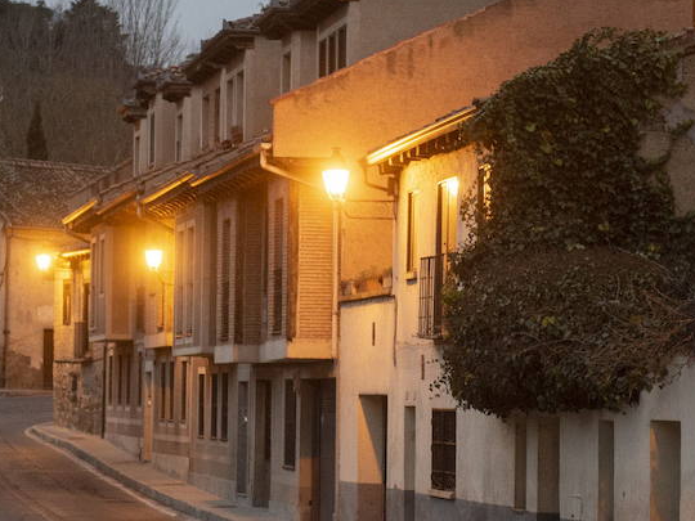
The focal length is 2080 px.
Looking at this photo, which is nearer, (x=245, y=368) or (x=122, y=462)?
(x=245, y=368)

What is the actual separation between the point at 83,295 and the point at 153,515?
30422mm

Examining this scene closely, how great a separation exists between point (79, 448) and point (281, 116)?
78.5ft

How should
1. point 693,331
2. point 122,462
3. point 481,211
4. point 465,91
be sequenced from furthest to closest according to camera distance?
point 122,462 > point 465,91 > point 481,211 > point 693,331

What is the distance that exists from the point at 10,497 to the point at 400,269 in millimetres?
14978

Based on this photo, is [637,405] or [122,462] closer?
[637,405]

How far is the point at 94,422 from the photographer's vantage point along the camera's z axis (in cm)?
6809

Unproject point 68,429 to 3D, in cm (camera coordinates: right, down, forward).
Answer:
(-938, 568, 6974)

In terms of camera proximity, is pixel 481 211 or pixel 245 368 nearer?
pixel 481 211

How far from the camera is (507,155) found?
27.8 m

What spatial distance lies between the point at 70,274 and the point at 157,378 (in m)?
18.5

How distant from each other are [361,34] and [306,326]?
6480 millimetres

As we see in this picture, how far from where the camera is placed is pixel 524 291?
26433mm

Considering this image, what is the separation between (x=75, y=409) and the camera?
7029 cm

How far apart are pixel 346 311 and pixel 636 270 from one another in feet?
44.7

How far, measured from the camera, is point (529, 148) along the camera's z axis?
27605mm

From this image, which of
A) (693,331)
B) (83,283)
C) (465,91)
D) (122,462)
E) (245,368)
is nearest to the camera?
(693,331)

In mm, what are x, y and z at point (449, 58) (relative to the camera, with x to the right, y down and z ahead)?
(1905, -3770, 38797)

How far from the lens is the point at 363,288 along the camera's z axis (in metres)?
37.9

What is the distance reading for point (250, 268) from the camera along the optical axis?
43.8 meters

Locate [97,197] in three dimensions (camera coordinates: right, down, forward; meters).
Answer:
(-7.80, -1.96, 64.44)

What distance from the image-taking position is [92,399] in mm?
68314
